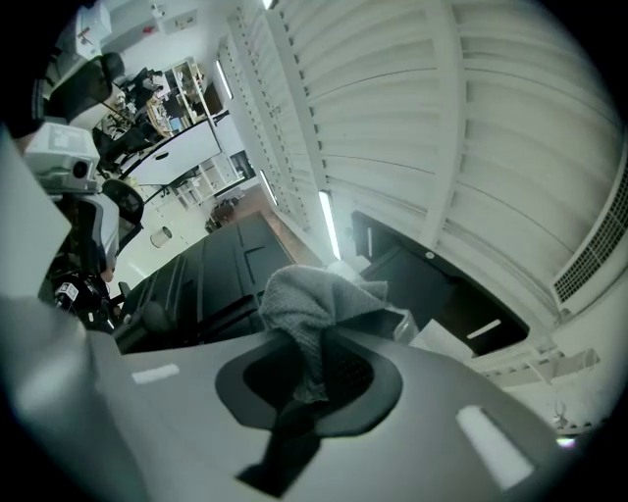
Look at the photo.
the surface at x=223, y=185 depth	3.77 metres.
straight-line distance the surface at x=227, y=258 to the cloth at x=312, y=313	0.39 metres.
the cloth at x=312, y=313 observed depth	0.09 metres.
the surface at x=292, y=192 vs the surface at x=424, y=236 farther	The surface at x=292, y=192.
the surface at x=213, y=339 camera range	0.19 metres.
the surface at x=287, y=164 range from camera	3.08 metres.
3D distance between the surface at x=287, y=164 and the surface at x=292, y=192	0.73 metres.
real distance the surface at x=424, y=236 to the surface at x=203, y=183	5.03 metres.
